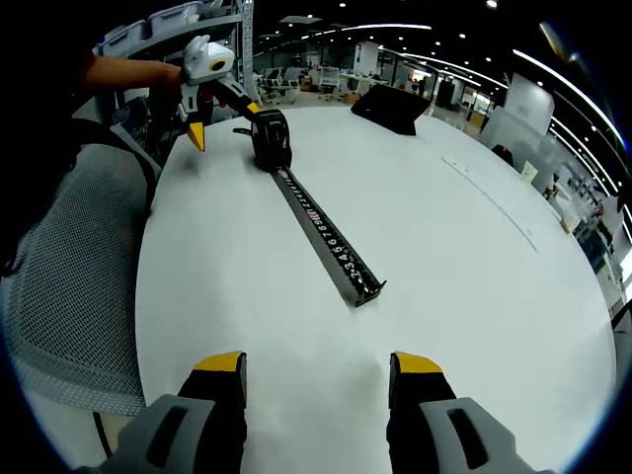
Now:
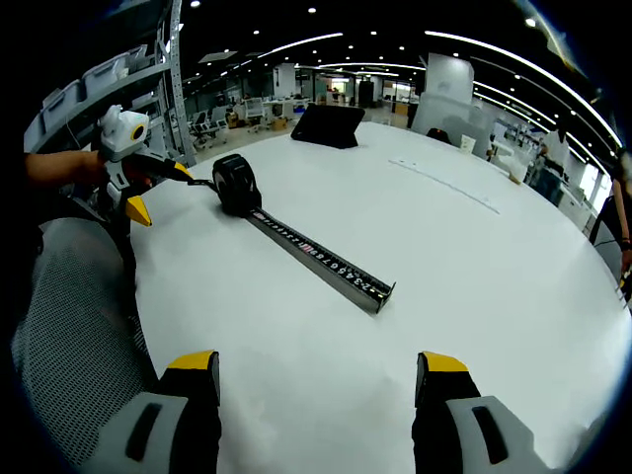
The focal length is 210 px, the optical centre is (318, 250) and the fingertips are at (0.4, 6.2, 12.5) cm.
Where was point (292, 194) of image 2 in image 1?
[327, 162]
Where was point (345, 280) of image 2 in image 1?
[335, 261]
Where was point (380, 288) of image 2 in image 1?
[368, 282]
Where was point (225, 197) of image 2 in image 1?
[257, 149]
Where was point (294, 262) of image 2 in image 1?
[298, 228]
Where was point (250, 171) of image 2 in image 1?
[286, 128]
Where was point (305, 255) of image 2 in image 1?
[310, 223]
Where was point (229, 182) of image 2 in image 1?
[262, 134]
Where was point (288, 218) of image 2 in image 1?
[311, 184]
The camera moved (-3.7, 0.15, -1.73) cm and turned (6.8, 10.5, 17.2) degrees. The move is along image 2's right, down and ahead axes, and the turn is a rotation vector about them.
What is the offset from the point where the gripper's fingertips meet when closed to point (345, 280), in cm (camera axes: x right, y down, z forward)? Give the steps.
Match in image 1: (335, 261)
Lens distortion: small
With the camera's turn undone = (335, 261) rotated by (-6.8, -10.5, -17.2) degrees = (303, 286)
Parallax in x = 303 - 345 = -42 px
Pixels from centre = 303 - 318 = -15 px
Depth = (focal length * move right - pixels from centre * move ahead) / parallax = (210 * (-3.7) - (-15) * (-1.73)) / (-42) = (-777 - 25.95) / (-42) = -802.95 / (-42) = 19.1 cm
Right of the camera = (x - centre x) * depth / focal length = (345 - 318) * 19.1 / 210 = 2.5 cm
Down from the camera = (y - centre y) * depth / focal length = (280 - 250) * 19.1 / 210 = 2.7 cm
Offset = (right, down, depth) - fingertips = (2.5, 2.7, 19.1) - (0.4, 6.2, 12.5) = (2.1, -3.5, 6.6) cm
Would closing now pinch that exact spot? no
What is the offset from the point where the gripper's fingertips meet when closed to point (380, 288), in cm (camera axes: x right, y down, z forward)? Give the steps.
Match in image 1: (368, 282)
Lens distortion: small
With the camera's turn undone = (368, 282) rotated by (-6.8, -10.5, -17.2) degrees = (341, 296)
Parallax in x = 341 - 380 = -39 px
Pixels from centre = 341 - 318 = 23 px
Depth = (focal length * move right - pixels from centre * move ahead) / parallax = (210 * (-3.7) - 23 * (-1.73)) / (-39) = (-777 - (-39.79)) / (-39) = -737.21 / (-39) = 18.9 cm
Right of the camera: about 5.9 cm
Down from the camera: about 3.6 cm
Offset = (right, down, depth) - fingertips = (5.9, 3.6, 18.9) - (0.4, 6.2, 12.5) = (5.5, -2.6, 6.4) cm
Would closing now pinch that exact spot? no
